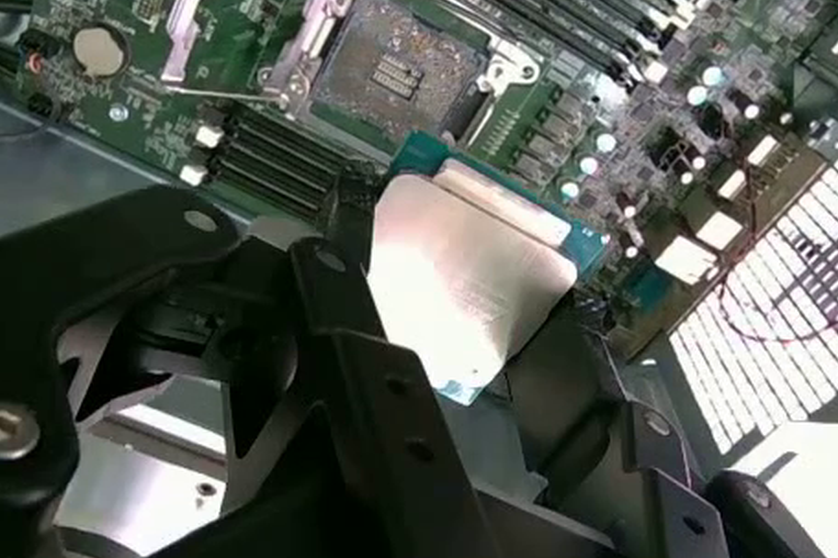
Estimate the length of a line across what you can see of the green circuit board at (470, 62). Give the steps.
Real size ≈ 31.4 cm
Endpoints: (24, 62), (796, 62)
Size in pixels = 796 − 24 = 772 px
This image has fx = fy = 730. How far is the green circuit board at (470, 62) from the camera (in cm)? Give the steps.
Distance = focal length × real size / size in pixels = 730 × 31.4 / 772 = 29.7 cm
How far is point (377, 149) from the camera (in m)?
0.33
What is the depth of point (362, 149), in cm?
32.5
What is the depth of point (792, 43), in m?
0.30
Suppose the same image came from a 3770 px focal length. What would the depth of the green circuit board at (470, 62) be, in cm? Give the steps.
Distance = focal length × real size / size in pixels = 3770 × 31.4 / 772 = 153.3 cm
